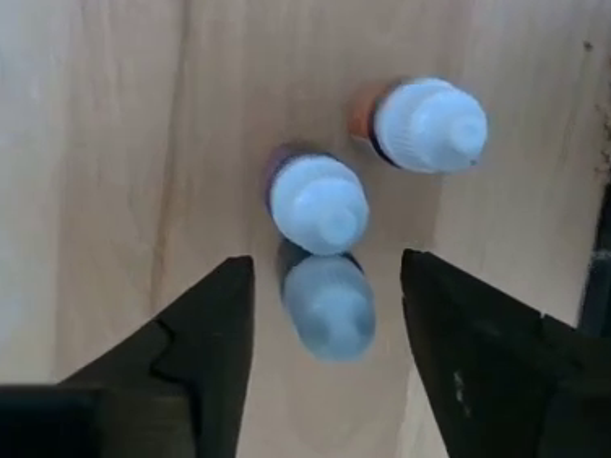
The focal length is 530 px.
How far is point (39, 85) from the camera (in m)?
0.122
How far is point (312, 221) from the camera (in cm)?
9.2
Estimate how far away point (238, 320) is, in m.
0.084
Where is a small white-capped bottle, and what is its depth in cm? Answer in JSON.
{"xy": [418, 119], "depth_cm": 9.0}
